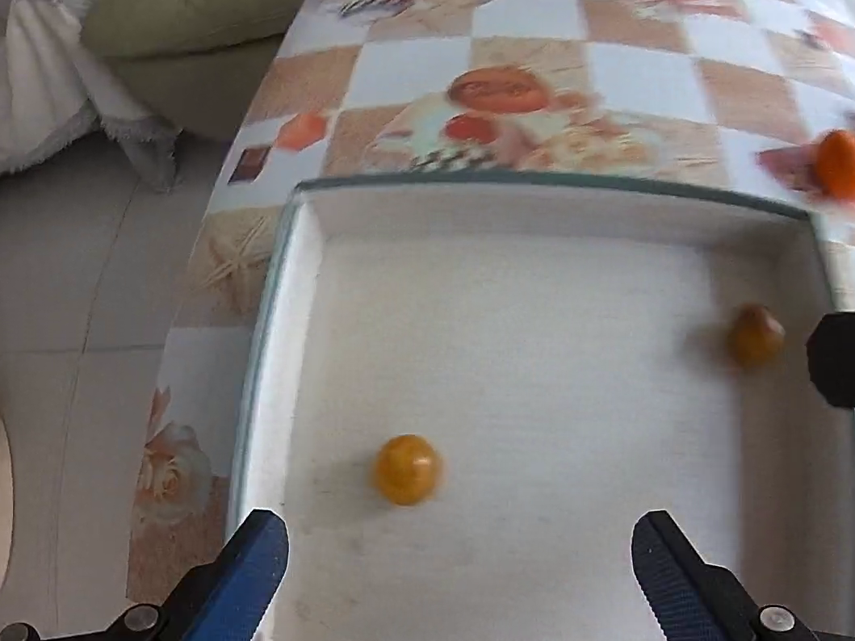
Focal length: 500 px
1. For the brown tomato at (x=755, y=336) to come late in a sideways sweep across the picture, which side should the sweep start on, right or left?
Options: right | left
left
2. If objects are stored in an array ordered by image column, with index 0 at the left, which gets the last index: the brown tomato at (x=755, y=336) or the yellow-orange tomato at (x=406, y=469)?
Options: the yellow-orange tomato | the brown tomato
the brown tomato
